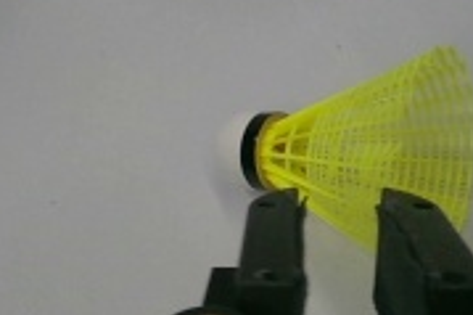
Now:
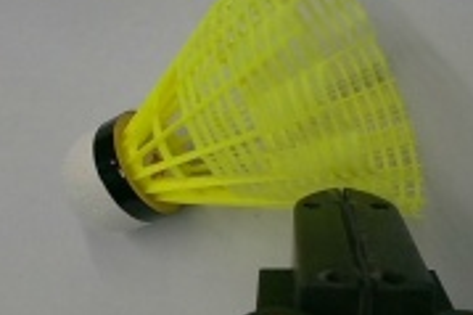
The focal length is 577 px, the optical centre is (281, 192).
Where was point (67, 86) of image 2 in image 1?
[207, 46]
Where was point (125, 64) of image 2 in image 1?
[251, 34]
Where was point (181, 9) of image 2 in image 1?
out of view
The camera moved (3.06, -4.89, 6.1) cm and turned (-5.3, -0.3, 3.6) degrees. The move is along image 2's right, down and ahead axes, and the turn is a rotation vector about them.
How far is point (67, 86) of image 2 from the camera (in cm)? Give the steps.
Same point in image 1: (207, 46)
Lens distortion: small
Without the rotation = (207, 46) rotated by (5.3, 0.3, -3.6) degrees = (197, -7)
Disparity in x = 197 - 67 = 130 px
Pixels from centre = 197 - 281 = -84 px
Depth = (focal length · move right - pixels from centre · move ahead) / disparity = (577 · 3.06 - (-84) · 6.1) / 130 = (1765.62 - (-512.4)) / 130 = 2278.02 / 130 = 17.5 cm
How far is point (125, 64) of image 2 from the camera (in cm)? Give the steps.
Same point in image 1: (251, 34)
Lens distortion: small
Without the rotation = (251, 34) rotated by (5.3, 0.3, -3.6) degrees = (241, -23)
Disparity in x = 241 - 125 = 116 px
Pixels from centre = 241 - 281 = -40 px
Depth = (focal length · move right - pixels from centre · move ahead) / disparity = (577 · 3.06 - (-40) · 6.1) / 116 = (1765.62 - (-244)) / 116 = 2009.62 / 116 = 17.3 cm
